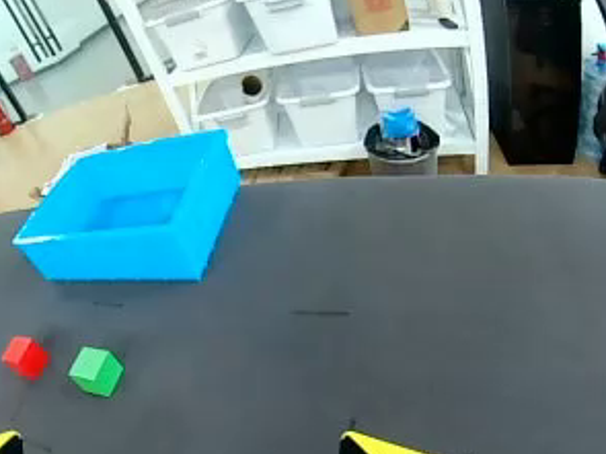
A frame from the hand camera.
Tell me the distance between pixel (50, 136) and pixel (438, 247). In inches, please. 133.4 inches
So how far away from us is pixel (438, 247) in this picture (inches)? 14.7 inches
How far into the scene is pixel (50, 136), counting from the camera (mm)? 2956 millimetres
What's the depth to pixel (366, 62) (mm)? 1591 millimetres
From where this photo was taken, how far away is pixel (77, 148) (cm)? 258.0 centimetres
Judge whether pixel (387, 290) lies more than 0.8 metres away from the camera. No
